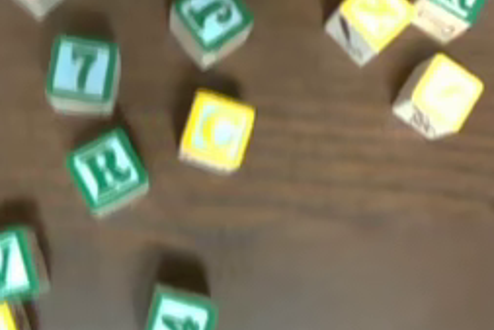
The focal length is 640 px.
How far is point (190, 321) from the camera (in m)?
0.297
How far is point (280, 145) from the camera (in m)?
0.339
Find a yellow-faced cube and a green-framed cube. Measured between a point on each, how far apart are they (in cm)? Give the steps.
Yellow-faced cube: pixel (221, 118), depth ≈ 30.4 cm
Green-framed cube: pixel (108, 172), depth ≈ 29.4 cm
Difference across the image ≈ 5.8 cm
Depth difference = 30.4 - 29.4 = 1.0 cm
Distance = √(difference across the image² + depth difference²) = √(5.8² + 1.0²) = 5.9 cm
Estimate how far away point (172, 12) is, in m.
0.307
